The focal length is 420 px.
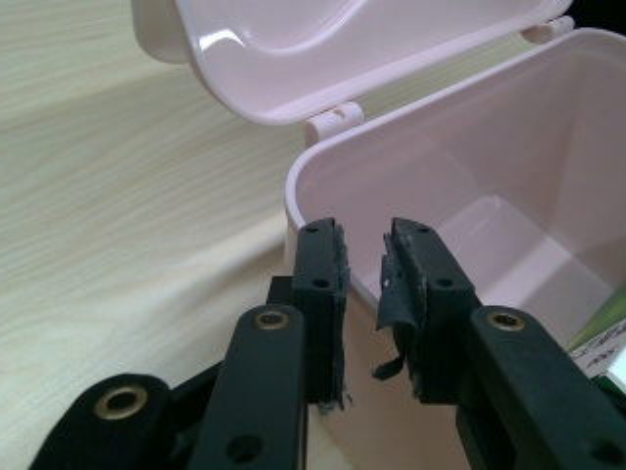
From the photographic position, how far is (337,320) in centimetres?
7.9

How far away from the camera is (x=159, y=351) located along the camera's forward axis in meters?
0.217

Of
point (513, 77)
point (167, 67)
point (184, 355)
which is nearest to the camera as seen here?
point (513, 77)

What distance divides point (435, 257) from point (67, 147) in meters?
0.284

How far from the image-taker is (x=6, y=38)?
13.71 inches

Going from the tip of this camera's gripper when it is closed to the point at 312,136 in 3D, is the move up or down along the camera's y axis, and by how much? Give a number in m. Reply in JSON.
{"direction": "up", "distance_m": 0.039}

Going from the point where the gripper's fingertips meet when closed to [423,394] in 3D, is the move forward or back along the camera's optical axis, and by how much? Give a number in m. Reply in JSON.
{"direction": "back", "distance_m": 0.032}

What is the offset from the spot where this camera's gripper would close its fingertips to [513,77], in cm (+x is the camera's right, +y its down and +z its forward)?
(8.0, -8.0, 8.2)

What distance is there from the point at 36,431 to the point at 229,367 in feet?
0.600

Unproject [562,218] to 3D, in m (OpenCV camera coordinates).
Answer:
(0.168, -0.011, 0.278)

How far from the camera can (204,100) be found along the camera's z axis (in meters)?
0.334

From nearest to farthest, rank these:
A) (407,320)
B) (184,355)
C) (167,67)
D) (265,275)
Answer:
1. (407,320)
2. (184,355)
3. (265,275)
4. (167,67)

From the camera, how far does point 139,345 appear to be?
0.218 m

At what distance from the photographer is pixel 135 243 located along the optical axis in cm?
25.2

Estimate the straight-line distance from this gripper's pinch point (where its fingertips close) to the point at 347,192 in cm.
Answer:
5.5

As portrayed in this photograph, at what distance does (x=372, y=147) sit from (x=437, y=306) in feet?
0.280

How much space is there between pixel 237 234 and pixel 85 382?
0.112m

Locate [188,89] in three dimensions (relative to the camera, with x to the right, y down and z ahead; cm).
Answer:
(-9.8, -11.6, 33.9)

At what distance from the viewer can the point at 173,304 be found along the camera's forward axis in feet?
0.763

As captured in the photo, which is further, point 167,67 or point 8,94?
point 167,67

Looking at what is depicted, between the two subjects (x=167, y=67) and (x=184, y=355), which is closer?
(x=184, y=355)

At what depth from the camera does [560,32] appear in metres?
0.213

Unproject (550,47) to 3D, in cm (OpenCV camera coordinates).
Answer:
(11.7, -9.2, 20.2)

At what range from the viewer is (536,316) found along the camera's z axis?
253mm

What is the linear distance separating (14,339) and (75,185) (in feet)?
0.333

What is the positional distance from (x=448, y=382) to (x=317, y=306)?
29 millimetres
